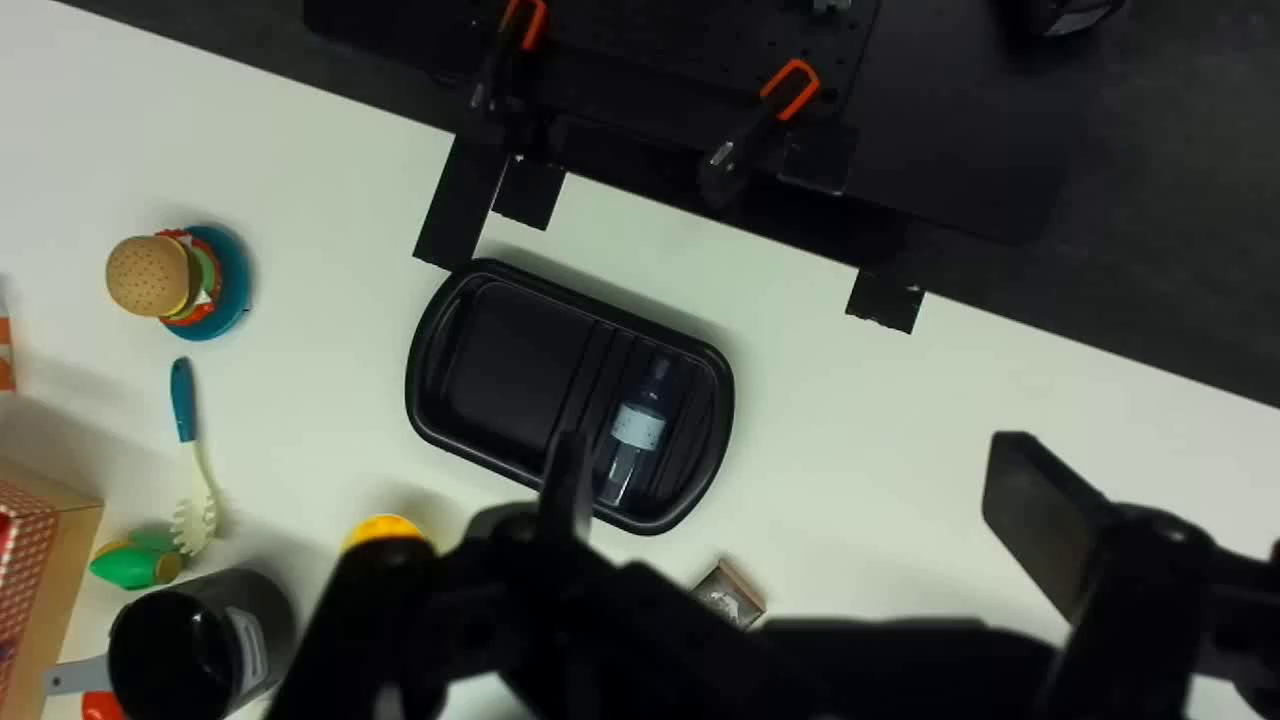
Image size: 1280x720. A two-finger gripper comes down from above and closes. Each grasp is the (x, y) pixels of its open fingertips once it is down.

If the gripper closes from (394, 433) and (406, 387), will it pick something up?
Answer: No

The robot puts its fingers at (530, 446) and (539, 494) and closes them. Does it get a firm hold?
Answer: No

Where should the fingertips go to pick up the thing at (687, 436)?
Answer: [[530, 494], [548, 449]]

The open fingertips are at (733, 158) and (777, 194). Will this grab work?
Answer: No

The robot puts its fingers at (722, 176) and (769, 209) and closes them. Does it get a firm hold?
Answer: No

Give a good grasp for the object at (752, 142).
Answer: [[733, 116], [779, 150]]

